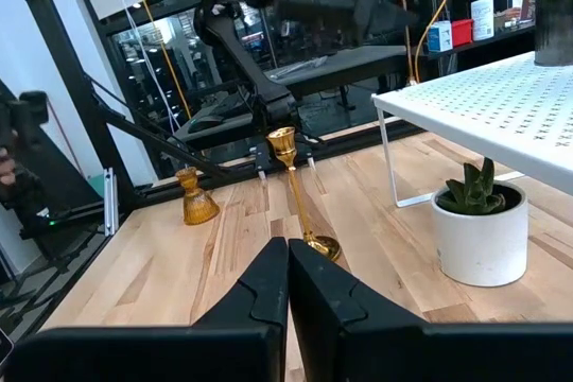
Whats the length of the potted plant
Roughly is fine. Answer: 11 cm
What depth would a depth sensor at the camera report for the potted plant? Roughly is fine. Answer: 29 cm
